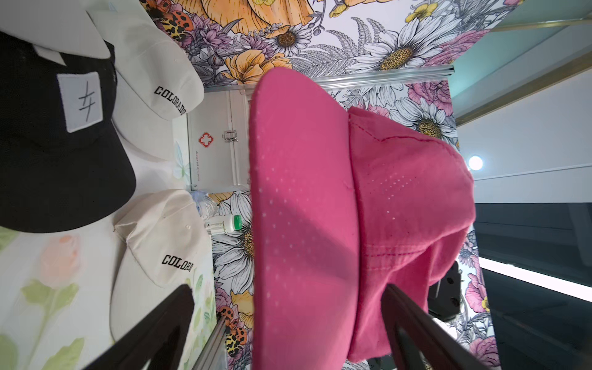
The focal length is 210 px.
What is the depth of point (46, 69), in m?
0.167
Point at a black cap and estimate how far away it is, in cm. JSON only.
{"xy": [66, 171], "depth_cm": 20.7}
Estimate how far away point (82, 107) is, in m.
0.204
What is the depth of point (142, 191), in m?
0.349
